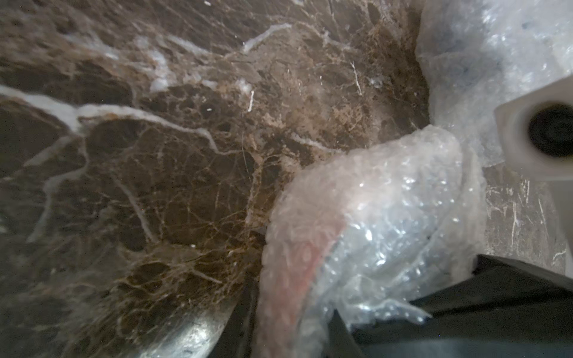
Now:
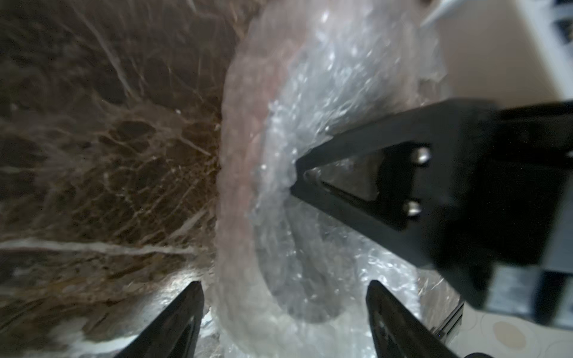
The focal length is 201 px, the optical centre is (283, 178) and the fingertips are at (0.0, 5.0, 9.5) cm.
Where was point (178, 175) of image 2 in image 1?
[187, 309]
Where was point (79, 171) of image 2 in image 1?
[96, 320]
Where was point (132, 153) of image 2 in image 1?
[146, 294]
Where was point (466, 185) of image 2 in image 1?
out of view
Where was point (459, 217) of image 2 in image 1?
out of view
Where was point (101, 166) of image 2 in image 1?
[116, 311]
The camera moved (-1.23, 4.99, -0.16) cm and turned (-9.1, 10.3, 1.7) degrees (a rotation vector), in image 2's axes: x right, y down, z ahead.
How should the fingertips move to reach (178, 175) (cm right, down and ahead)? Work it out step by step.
Same point in image 1: (187, 309)
Lens distortion: small
Without the rotation = (187, 309) rotated by (9.1, -10.3, -1.7) degrees = (153, 281)
Disparity in y = 281 - 175 = 106 px
Pixels from centre = 281 - 178 = 103 px
Depth = (focal length * move down - pixels from centre * move ahead) / disparity = (201 * 4.99 - 103 * (-0.16)) / 106 = (1002.99 - (-16.48)) / 106 = 1019.47 / 106 = 9.6 cm
Right of the camera = (x - centre x) * depth / focal length = (178 - 283) * 9.6 / 201 = -5.0 cm
Down from the camera = (y - centre y) * depth / focal length = (175 - 178) * 9.6 / 201 = -0.1 cm
Offset = (right, down, depth) - fingertips = (-5.0, -0.1, 9.6) - (0.0, 5.0, 9.5) = (-5.0, -5.1, 0.1) cm
Between the fingers? no
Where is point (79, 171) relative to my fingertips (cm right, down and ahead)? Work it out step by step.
Same point in image 1: (96, 320)
Lens distortion: small
Without the rotation = (96, 320) rotated by (9.1, -10.3, -1.7) degrees = (46, 305)
Disparity in y = 305 - 171 = 134 px
Pixels from centre = 305 - 178 = 127 px
Depth = (focal length * move down - pixels from centre * move ahead) / disparity = (201 * 4.99 - 127 * (-0.16)) / 134 = (1002.99 - (-20.32)) / 134 = 1023.31 / 134 = 7.6 cm
Right of the camera = (x - centre x) * depth / focal length = (79 - 283) * 7.6 / 201 = -7.7 cm
Down from the camera = (y - centre y) * depth / focal length = (171 - 178) * 7.6 / 201 = -0.3 cm
Offset = (right, down, depth) - fingertips = (-7.7, -0.3, 7.6) - (0.0, 5.0, 9.5) = (-7.7, -5.3, -1.9) cm
Between the fingers? no
